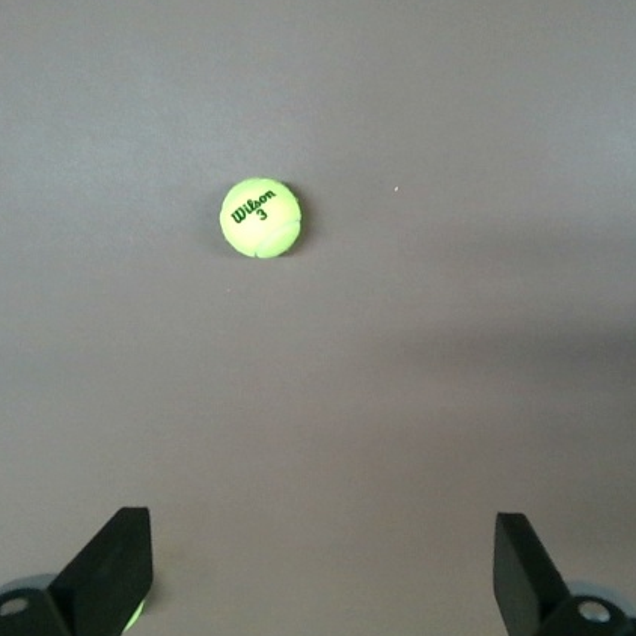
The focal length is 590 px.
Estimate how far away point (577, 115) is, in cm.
51.9
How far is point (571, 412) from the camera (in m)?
0.580
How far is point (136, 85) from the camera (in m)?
0.512
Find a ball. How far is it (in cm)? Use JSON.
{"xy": [259, 219], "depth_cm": 47.8}
